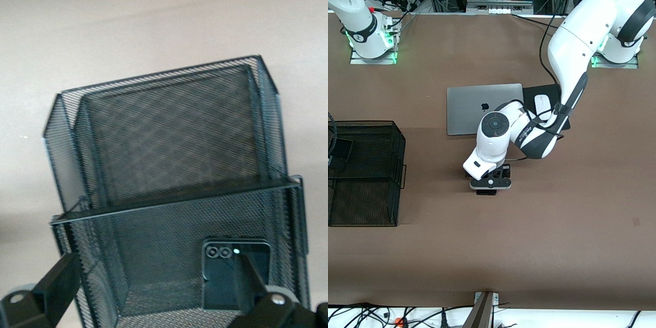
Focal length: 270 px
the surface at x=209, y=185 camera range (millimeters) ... 405
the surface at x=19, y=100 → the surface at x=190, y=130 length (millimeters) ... 261
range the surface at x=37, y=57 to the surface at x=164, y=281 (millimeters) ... 398
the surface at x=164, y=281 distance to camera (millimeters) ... 435
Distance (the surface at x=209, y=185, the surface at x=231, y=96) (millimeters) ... 137
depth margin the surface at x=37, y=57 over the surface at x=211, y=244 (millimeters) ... 115
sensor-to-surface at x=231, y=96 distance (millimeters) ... 376
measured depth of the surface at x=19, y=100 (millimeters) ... 406
